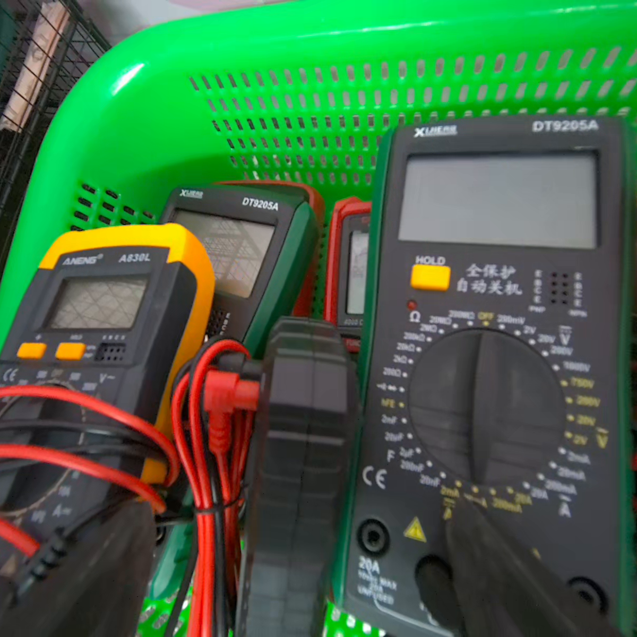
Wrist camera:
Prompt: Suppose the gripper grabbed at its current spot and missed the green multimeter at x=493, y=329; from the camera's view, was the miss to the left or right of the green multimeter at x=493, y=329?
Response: left

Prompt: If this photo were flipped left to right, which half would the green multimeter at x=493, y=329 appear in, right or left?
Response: left

